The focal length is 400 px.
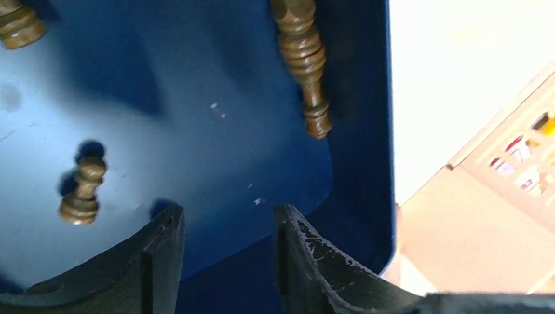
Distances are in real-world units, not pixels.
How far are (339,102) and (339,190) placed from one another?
7.0cm

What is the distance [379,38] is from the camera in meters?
0.126

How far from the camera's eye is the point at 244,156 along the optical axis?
0.196 m

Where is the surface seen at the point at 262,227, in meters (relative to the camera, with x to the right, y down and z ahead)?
(-0.009, 0.040, 0.231)

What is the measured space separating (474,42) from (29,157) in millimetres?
230

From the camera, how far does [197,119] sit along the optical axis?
0.174m

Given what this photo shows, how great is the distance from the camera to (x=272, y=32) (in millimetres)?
166

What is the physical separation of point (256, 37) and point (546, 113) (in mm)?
205

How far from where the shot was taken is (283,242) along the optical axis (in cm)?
12.8

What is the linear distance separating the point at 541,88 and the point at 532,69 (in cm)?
1.4

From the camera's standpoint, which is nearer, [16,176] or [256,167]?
[16,176]

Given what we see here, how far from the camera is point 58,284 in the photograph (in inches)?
2.89

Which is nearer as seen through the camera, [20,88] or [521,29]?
[20,88]

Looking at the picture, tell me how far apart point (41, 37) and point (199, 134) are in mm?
73

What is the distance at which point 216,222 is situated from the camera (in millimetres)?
212

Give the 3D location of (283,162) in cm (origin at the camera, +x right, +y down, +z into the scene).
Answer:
(0.3, 0.3, 21.0)

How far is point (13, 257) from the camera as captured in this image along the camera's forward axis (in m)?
0.169

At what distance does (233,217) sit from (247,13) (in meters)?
0.108

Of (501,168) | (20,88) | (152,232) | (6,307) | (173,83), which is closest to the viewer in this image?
(6,307)

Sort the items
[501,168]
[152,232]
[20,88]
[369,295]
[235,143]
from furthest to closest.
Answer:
[501,168], [235,143], [20,88], [152,232], [369,295]

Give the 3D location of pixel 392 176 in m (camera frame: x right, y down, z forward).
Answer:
(0.045, 0.008, 0.162)

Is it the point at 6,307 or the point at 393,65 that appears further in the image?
the point at 393,65

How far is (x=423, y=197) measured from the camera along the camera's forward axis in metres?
0.281
